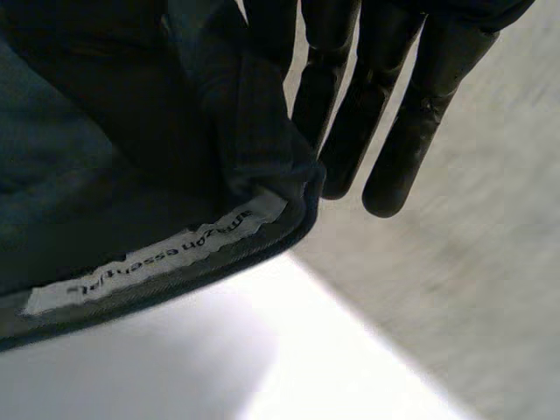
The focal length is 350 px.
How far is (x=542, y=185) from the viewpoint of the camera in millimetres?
431

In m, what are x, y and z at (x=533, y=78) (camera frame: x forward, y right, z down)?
(0.424, 0.318, -0.160)

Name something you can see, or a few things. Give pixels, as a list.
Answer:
- labelled waistband [166, 256]

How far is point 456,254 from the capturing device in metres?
0.47

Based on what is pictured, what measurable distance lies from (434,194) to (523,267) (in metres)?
0.14

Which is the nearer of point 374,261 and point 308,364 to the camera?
point 308,364

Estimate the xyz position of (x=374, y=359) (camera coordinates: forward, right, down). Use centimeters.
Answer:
(39.9, 11.3, 17.7)

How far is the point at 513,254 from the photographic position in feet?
1.47

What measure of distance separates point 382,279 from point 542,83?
1.062 ft

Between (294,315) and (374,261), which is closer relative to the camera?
(294,315)

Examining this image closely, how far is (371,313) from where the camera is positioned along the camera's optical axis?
0.51 m

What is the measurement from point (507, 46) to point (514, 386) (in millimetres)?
447

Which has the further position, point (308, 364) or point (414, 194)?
point (414, 194)

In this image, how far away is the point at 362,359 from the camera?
0.38m

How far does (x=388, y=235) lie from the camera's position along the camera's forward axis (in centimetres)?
50.2

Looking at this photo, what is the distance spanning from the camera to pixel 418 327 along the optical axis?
498mm

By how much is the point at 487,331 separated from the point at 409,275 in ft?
0.41

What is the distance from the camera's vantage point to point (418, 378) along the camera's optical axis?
0.43 meters
